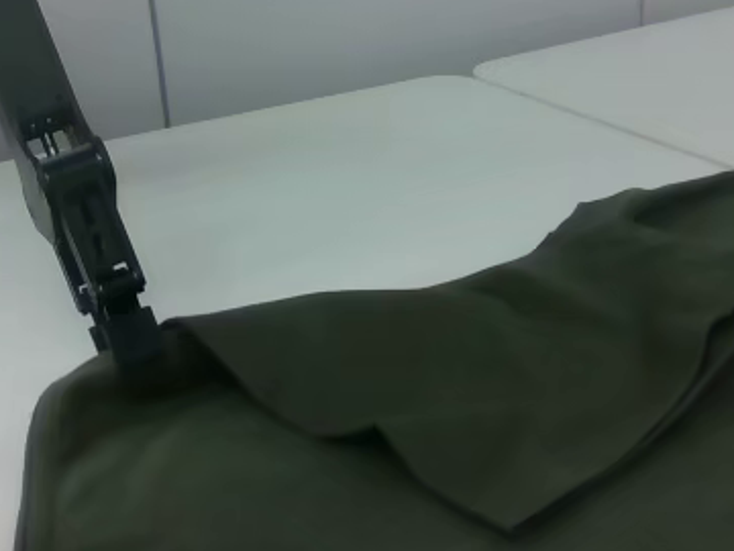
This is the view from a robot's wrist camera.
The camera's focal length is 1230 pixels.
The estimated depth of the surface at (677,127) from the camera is 73.0 cm.
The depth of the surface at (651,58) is 88.1 cm.
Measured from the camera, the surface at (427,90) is 84.9 cm away.
